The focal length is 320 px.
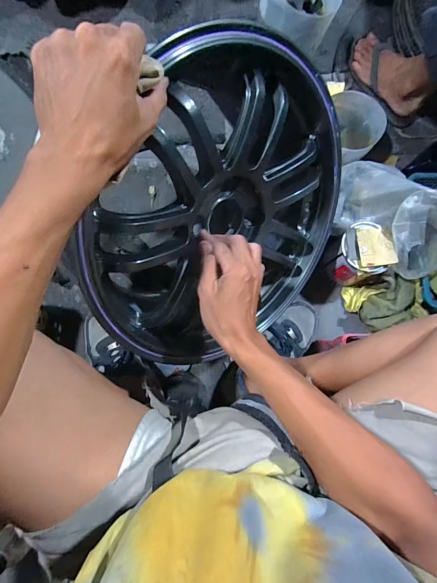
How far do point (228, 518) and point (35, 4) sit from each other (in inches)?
43.65

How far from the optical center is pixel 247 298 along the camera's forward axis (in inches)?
14.82

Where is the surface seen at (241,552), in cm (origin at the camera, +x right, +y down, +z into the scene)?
(1.7, 19.0, 23.2)

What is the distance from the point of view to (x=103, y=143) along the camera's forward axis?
0.239 metres

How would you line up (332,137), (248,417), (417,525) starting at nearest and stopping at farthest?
(417,525), (248,417), (332,137)

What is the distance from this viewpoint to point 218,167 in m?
0.392

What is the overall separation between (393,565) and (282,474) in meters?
0.117

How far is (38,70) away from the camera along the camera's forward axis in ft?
0.769

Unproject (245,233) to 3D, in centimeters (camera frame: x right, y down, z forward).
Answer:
(4.1, -8.9, 49.7)

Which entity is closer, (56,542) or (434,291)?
(56,542)

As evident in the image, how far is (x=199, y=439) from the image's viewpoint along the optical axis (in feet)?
1.344

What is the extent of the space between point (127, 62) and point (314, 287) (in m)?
0.596

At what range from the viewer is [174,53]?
299 mm

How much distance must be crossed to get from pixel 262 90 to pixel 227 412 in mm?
402

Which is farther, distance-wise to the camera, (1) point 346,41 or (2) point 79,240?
(1) point 346,41

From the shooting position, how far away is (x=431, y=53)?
62.8cm

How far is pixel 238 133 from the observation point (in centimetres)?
39.2

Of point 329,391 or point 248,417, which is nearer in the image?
point 248,417

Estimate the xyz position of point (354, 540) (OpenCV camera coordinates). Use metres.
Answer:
(0.110, 0.202, 0.259)

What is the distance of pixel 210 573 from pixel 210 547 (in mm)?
19

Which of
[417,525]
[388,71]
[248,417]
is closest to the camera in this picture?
[417,525]

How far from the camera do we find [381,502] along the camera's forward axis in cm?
28.6

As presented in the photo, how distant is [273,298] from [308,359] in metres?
0.124
